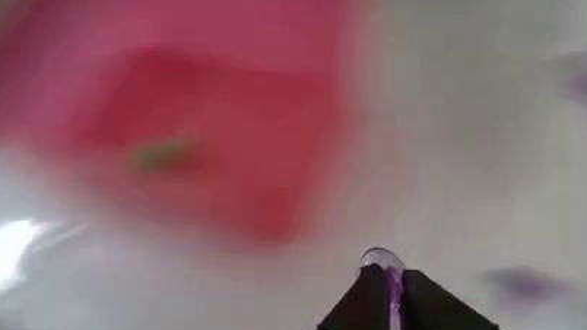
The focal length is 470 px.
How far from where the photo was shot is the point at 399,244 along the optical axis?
221 millimetres

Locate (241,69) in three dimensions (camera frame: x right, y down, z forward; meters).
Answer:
(-0.031, -0.058, 0.305)

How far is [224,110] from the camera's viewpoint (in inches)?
11.45

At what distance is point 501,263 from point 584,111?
98mm

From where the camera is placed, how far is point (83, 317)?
241 mm

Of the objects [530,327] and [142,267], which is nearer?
[530,327]

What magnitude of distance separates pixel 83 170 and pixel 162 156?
0.133ft

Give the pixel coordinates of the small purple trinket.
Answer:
(384, 265)

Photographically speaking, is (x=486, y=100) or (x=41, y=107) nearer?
(x=486, y=100)

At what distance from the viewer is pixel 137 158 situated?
283 mm

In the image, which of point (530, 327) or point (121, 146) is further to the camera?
point (121, 146)

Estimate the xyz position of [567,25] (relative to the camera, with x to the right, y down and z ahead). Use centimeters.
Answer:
(16.0, -8.2, 26.6)

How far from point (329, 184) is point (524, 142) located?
0.104 metres

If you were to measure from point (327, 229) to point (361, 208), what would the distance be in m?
0.020

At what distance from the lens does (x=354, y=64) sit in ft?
0.943

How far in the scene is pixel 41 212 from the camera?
0.283 metres

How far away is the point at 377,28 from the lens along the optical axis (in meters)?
0.300

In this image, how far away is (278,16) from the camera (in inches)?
10.90
